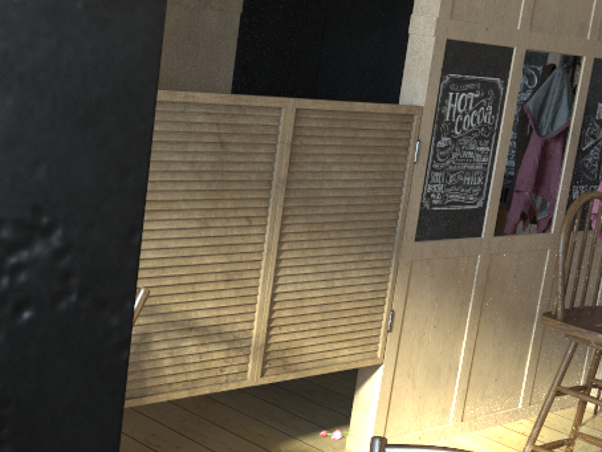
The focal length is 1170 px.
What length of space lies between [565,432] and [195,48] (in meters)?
2.36

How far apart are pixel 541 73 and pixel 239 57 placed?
154 cm

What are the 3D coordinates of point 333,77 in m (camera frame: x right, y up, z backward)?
(0.16, 0.76, -6.04)

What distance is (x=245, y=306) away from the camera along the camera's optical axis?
155 inches

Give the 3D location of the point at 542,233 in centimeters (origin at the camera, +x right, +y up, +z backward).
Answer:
(105, -4, -514)

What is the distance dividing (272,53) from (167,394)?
255cm

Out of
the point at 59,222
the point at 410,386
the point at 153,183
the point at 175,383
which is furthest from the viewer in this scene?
the point at 410,386

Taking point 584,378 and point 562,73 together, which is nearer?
point 562,73

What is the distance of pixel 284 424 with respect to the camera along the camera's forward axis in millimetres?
4859

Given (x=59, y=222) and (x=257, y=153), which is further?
(x=257, y=153)

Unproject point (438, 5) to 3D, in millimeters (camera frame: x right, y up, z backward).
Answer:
(493, 796, -4305)

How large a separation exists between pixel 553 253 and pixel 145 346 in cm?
227

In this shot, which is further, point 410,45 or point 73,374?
point 410,45

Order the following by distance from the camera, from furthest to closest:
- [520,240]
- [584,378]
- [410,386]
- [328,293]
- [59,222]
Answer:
[584,378]
[520,240]
[410,386]
[328,293]
[59,222]

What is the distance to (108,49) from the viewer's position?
10.4 inches

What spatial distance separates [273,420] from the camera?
16.0ft

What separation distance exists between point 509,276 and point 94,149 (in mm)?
4869

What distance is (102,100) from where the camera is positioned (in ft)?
0.87

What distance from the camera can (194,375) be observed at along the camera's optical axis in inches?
151

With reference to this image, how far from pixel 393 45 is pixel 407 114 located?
1514 mm

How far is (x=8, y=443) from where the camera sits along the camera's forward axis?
0.27 m

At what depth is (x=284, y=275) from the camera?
4.04m

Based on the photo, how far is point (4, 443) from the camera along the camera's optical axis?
0.27 m
